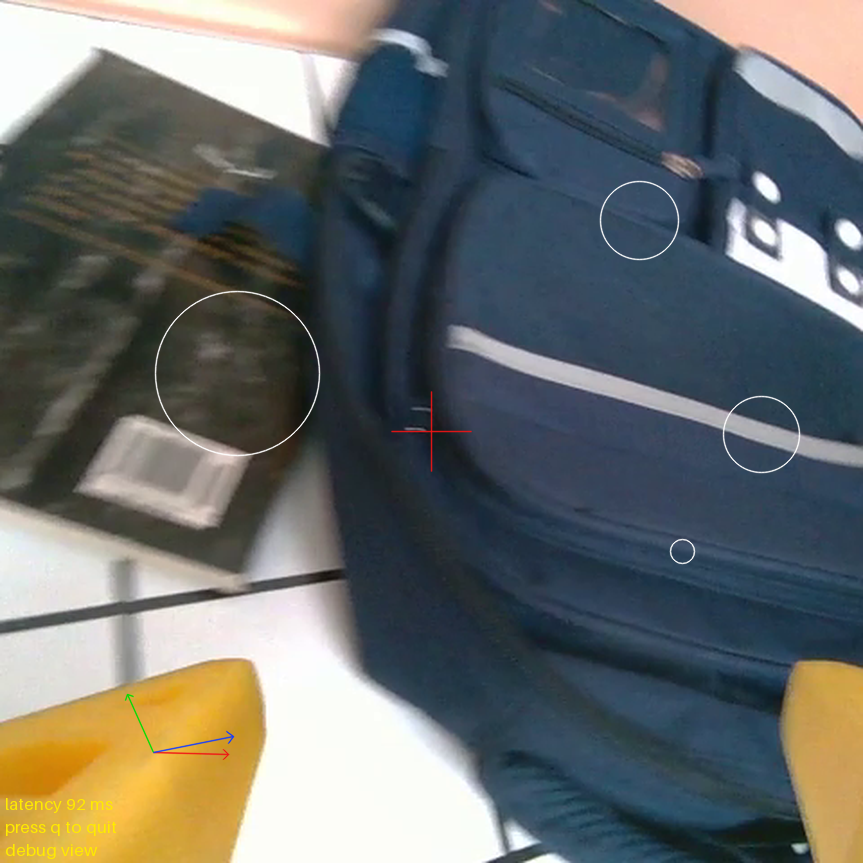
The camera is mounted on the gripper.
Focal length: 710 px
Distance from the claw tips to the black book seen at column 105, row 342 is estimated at 0.215 metres.
